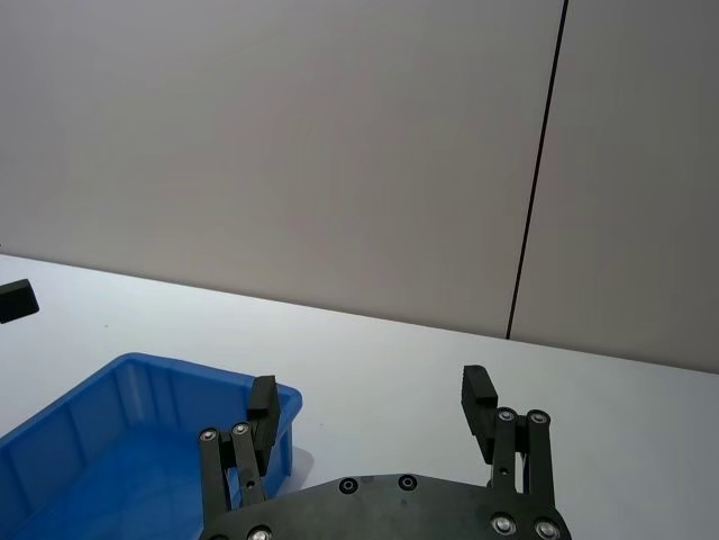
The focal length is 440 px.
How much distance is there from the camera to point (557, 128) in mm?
466

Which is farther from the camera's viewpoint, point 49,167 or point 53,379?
point 49,167

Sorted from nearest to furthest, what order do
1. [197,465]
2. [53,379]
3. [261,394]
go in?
[261,394] < [197,465] < [53,379]

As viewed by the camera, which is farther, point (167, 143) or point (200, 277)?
point (200, 277)

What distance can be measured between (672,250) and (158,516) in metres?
0.553

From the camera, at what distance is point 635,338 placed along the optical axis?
1.740 feet

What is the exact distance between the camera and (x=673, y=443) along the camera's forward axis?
40.9 centimetres

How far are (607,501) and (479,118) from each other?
1.254 ft

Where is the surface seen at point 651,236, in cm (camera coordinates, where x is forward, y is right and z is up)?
(47.9, 32.0, 3.7)

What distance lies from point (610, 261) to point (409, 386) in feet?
0.887

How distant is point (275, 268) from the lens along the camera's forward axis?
63.4cm

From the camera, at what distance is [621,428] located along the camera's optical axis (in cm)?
42.7

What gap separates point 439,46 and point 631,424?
432 millimetres

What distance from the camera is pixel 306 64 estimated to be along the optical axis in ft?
1.696

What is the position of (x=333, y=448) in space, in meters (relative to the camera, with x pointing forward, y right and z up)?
(0.397, -0.022, -0.160)

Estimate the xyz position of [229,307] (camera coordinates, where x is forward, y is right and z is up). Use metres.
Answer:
(0.622, -0.180, -0.052)

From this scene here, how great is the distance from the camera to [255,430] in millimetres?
145

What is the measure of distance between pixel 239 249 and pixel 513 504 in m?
0.586

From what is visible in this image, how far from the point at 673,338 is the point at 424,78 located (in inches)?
16.48

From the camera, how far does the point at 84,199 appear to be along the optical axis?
2.228 feet

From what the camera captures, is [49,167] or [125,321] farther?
[49,167]

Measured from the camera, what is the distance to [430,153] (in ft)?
1.686

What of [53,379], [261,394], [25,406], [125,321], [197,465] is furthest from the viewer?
[125,321]
